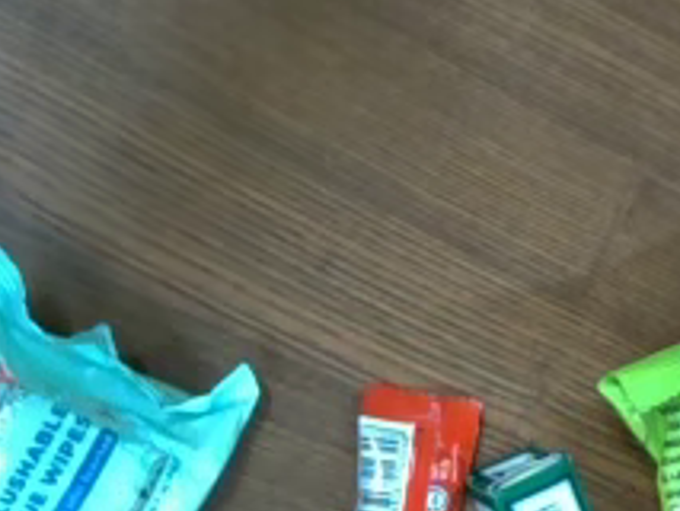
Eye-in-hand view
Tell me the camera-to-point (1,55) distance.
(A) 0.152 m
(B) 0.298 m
B
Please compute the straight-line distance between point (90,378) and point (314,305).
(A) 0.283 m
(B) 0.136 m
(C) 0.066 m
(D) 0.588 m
C
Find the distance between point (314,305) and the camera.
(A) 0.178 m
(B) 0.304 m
B
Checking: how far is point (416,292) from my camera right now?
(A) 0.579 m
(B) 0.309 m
B
